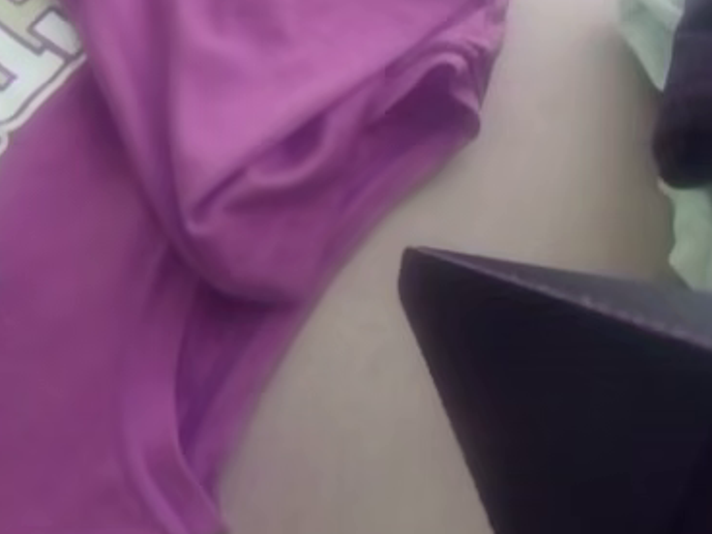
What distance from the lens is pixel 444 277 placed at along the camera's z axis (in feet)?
0.329

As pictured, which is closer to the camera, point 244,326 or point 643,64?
point 244,326

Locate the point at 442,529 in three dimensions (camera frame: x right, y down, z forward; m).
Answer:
(0.035, 0.097, 0.231)

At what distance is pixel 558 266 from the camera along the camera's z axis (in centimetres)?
27.3

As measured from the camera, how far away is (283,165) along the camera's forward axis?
21.4 centimetres

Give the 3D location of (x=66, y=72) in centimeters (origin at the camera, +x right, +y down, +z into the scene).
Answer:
(-10.5, -6.9, 21.9)

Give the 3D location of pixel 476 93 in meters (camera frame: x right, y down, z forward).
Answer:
(0.051, -0.068, 0.264)

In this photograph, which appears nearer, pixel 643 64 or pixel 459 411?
pixel 459 411

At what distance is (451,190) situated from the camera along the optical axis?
264mm

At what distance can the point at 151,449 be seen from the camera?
18.9cm

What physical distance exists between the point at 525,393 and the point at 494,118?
21.4 cm

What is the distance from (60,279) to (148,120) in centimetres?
6.2

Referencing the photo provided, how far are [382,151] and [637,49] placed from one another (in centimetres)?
16.5

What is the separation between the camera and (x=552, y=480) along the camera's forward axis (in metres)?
0.079

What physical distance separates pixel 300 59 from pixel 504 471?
0.182m

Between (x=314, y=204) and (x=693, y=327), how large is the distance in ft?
0.576

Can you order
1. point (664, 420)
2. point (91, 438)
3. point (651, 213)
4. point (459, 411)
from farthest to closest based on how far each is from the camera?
point (651, 213), point (91, 438), point (459, 411), point (664, 420)

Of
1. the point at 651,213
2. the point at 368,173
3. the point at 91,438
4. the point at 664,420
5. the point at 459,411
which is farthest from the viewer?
the point at 651,213

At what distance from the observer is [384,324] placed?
0.241 m

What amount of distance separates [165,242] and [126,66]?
0.211ft

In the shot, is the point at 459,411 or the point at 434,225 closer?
the point at 459,411

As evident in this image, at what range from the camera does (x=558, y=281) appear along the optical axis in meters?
0.081

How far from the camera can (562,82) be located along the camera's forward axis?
299 millimetres
